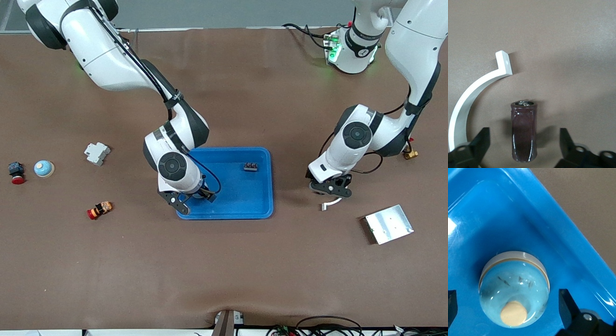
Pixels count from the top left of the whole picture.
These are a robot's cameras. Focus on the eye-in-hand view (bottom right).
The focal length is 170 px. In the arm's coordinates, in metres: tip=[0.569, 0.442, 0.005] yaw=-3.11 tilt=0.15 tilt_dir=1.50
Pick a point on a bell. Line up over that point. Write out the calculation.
Bell: at (514, 289)
Spot straight below the gripper: (507, 292)
Gap right in the picture ≈ 0.008 m
Gap up in the picture ≈ 0.023 m
Picture right, in the arm's axes = (cos(yaw), sin(yaw)) = (cos(-3.11), sin(-3.11)) = (-1.000, -0.032)
Picture up, in the arm's axes = (-sin(yaw), cos(yaw)) = (0.032, -1.000)
Move = gap right × picture right + gap up × picture up = 0.008 × (-1.000, -0.032) + 0.023 × (0.032, -1.000) = (-0.007, -0.023) m
Target = tip + move = (0.569, 0.442) + (-0.007, -0.023) = (0.562, 0.419) m
Distance to move = √((-0.007)² + (-0.023)²) = 0.024 m
Lined up before moving (within 0.02 m)? 0.024 ≥ 0.02, so no
